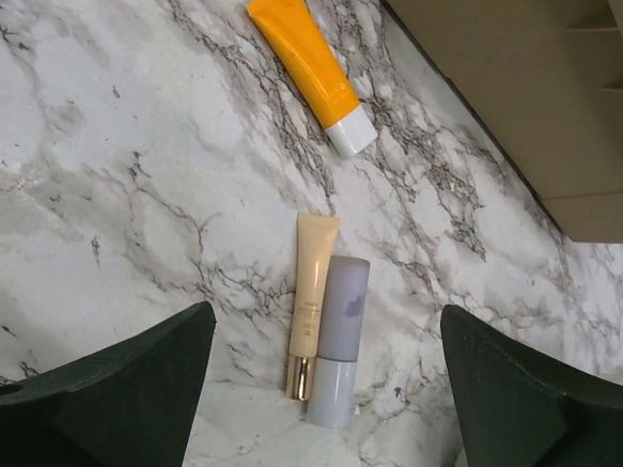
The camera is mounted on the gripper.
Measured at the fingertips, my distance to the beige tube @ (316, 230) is 0.148 meters.
